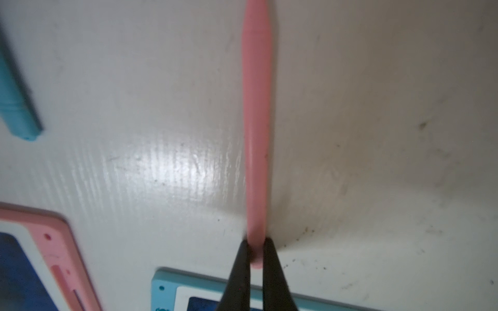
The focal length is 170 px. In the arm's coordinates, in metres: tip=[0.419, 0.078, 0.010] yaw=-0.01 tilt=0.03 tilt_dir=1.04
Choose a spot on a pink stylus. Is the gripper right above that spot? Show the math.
Pink stylus: at (257, 135)
Going straight down, the gripper lands at: (252, 252)
Error right in the image ≈ 0.000 m
Error up in the image ≈ 0.064 m
Image right, in the arm's axes = (cos(yaw), sin(yaw)) = (cos(-0.01), sin(-0.01)) = (1.000, -0.010)
Image up, in the arm's axes = (-sin(yaw), cos(yaw)) = (0.010, 1.000)
Move = error right · image right + error up · image up = 0.000 · (1.000, -0.010) + 0.064 · (0.010, 1.000) = (0.001, 0.064) m
New position = tip + move = (0.419, 0.078) + (0.001, 0.064) = (0.420, 0.142) m
Length of the move = √(0.001² + 0.064²) = 0.064 m
Lined up (within 0.02 m)? 0.064 ≥ 0.02, so no
